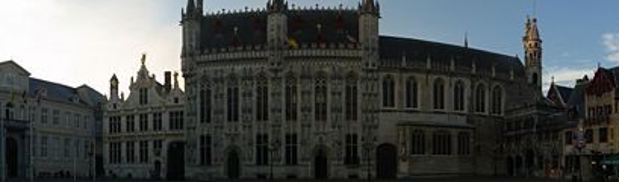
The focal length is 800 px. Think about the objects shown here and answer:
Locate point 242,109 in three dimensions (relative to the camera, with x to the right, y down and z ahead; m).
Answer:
(-6.43, 1.84, 79.22)

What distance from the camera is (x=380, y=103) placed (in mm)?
78323

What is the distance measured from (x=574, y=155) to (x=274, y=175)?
27.6 m

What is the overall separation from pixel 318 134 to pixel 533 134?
2108 centimetres

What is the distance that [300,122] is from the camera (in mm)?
77645

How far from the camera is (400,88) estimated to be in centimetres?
7940

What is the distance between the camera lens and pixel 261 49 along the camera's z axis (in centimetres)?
7911

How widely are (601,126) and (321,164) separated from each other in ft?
88.5

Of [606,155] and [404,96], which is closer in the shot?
[606,155]

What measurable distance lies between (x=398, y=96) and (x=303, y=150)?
429 inches

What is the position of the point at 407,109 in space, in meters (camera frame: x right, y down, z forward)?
(9.79, 1.88, 79.29)

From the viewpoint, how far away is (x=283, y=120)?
77.8m

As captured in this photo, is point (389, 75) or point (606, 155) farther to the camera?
point (389, 75)

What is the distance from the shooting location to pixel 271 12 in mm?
79642

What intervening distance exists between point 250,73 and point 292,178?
1102cm

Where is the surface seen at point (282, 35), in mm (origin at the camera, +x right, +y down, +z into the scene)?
(-2597, -5393, 78815)

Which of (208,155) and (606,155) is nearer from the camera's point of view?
(606,155)

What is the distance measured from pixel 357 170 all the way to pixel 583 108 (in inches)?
854

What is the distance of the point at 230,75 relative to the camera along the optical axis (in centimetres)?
7999

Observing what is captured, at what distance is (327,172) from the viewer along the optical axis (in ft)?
253

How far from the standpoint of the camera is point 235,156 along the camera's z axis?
79871mm
